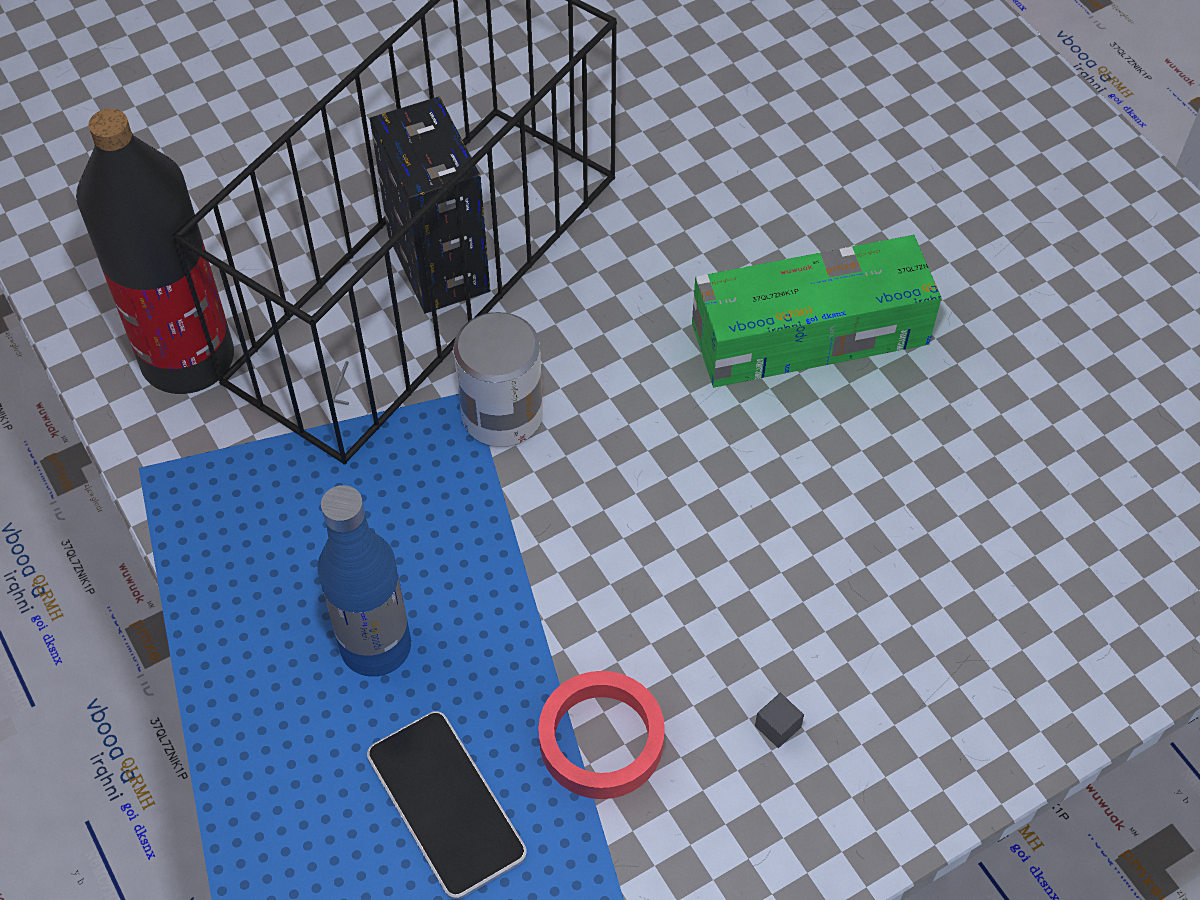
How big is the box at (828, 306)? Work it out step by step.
Real size: about 22.1 cm
Opposite edges: (695, 333), (935, 285)
Size in pixels = sqrt((935 - 695)^2 + (333 - 285)^2) = 245 px
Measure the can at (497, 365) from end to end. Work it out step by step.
Real size: about 12.4 cm
Opposite edges: (495, 312), (501, 446)
Size in pixels = sqrt((501 - 495)^2 + (446 - 312)^2) = 134 px
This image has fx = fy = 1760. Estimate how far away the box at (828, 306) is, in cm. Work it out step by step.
Distance = focal length * real size / size in pixels = 1760 * 22.1 / 245 = 158.8 cm
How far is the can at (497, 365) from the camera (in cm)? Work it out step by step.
Distance = focal length * real size / size in pixels = 1760 * 12.4 / 134 = 162.9 cm
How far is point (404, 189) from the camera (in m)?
1.527
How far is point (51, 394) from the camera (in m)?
2.436
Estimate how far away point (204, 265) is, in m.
1.517
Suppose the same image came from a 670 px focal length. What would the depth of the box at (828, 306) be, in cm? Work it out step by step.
Distance = focal length * real size / size in pixels = 670 * 22.1 / 245 = 60.4 cm
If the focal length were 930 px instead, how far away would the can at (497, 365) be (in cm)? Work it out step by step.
Distance = focal length * real size / size in pixels = 930 * 12.4 / 134 = 86.1 cm
